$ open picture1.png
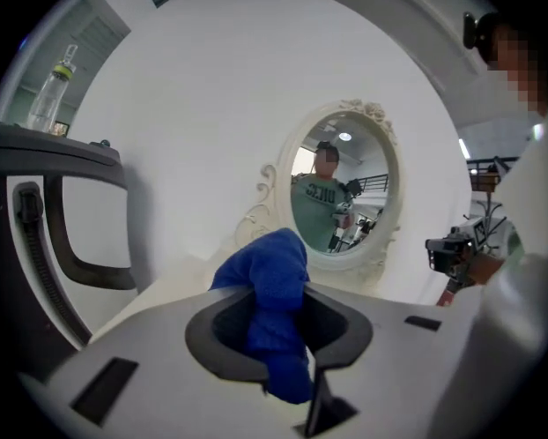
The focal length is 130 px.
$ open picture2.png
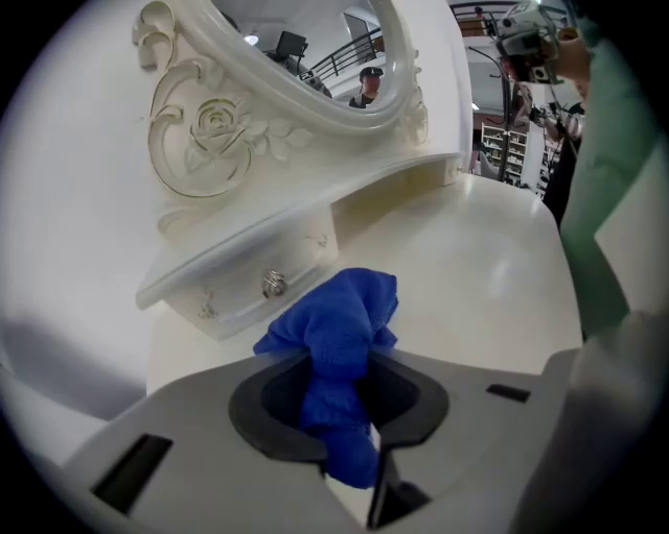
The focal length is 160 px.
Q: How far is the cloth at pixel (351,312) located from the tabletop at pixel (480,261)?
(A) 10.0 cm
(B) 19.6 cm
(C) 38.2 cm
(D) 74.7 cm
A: (B) 19.6 cm
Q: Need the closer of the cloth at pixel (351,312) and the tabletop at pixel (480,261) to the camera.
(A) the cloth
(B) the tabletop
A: (A) the cloth
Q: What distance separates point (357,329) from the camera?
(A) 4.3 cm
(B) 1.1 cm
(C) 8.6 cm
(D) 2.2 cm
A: (C) 8.6 cm
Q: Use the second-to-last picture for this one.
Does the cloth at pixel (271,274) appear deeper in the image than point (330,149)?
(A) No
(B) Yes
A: (A) No
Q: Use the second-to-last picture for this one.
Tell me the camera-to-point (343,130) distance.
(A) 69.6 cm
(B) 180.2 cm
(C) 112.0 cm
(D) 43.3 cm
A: (D) 43.3 cm
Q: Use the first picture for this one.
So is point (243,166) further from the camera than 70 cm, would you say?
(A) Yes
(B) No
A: (B) No
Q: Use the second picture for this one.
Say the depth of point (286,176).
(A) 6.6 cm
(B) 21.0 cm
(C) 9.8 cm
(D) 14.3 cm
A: (B) 21.0 cm
